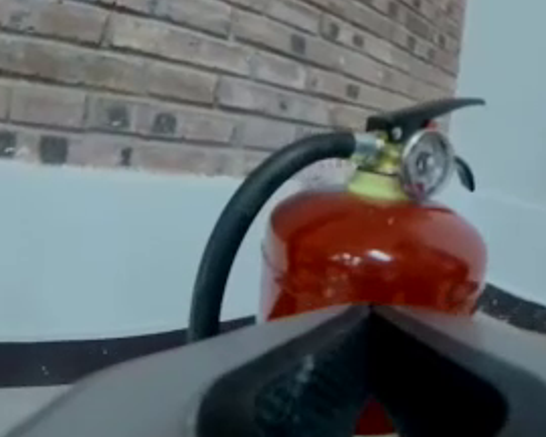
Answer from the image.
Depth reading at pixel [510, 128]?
633 millimeters
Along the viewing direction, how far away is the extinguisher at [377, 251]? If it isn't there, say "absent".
137 millimeters
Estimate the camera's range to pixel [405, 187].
137 millimeters
